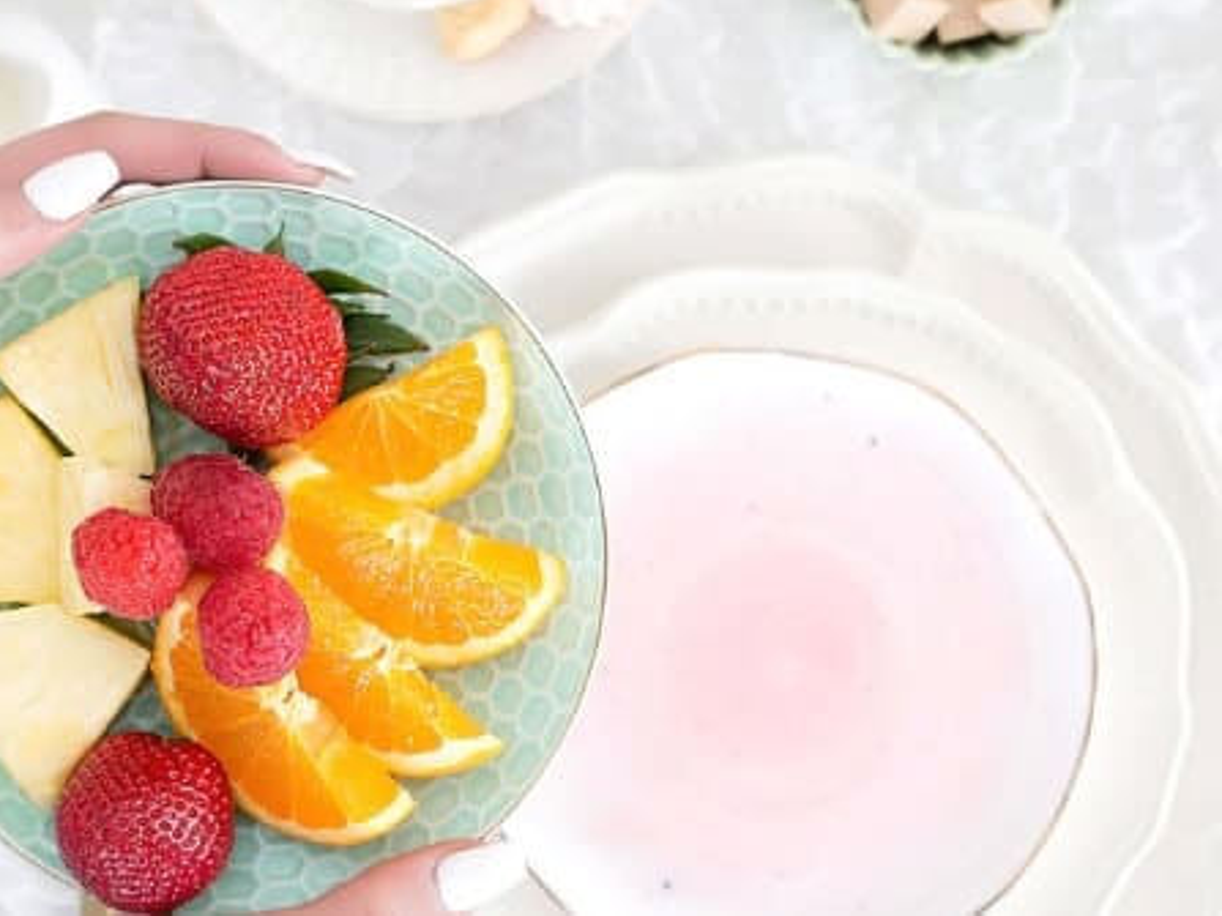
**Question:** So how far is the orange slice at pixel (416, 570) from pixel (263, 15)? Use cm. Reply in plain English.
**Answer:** Taking depth into account, the orange slice at pixel (416, 570) and pixel (263, 15) are 17.3 cm apart.

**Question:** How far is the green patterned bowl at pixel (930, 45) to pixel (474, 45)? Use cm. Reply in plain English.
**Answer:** The Euclidean distance from the green patterned bowl at pixel (930, 45) to pixel (474, 45) measures 11.8 cm.

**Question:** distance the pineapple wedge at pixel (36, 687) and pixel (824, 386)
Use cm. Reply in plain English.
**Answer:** Straight-line distance, the pineapple wedge at pixel (36, 687) to pixel (824, 386): 21.1 cm.

